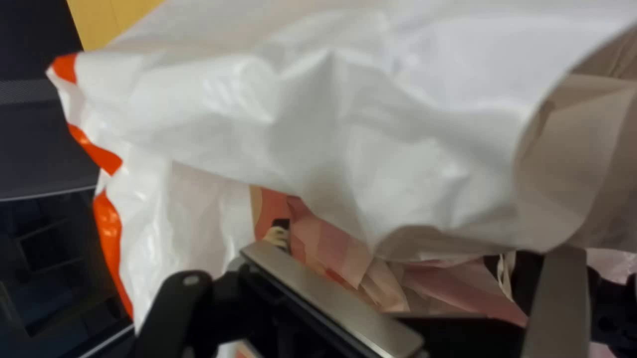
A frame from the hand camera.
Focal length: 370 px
depth separation pixel 574,320 to pixel 57,28:
16.4 inches
deeper of pixel 69,176 and pixel 26,258:
pixel 26,258
camera depth of pixel 79,20:
18.2 inches
measured depth of pixel 276,279:
4.0 inches
camera depth of pixel 19,16:
19.0 inches
